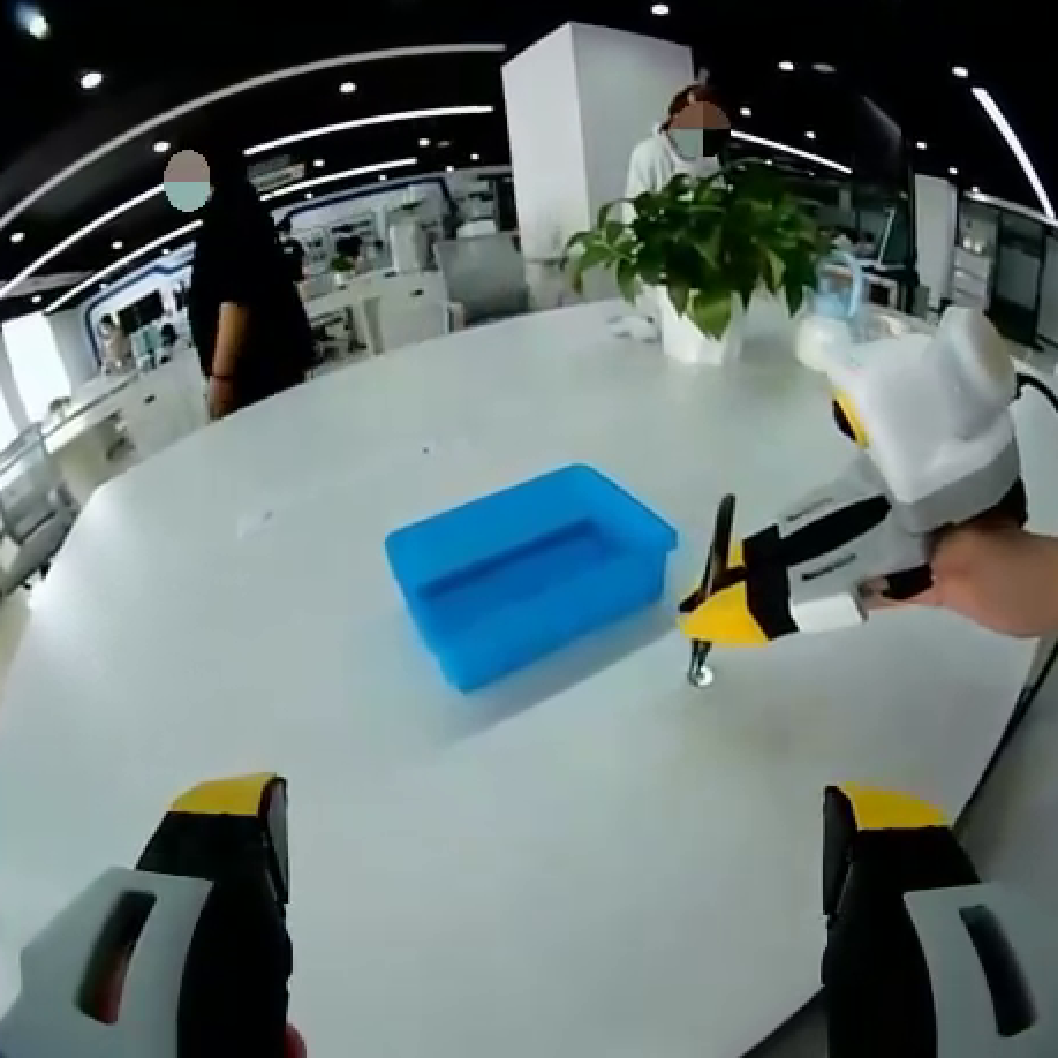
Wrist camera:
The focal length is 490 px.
In real life, the container at column 535, row 563 is about 183 millimeters long.
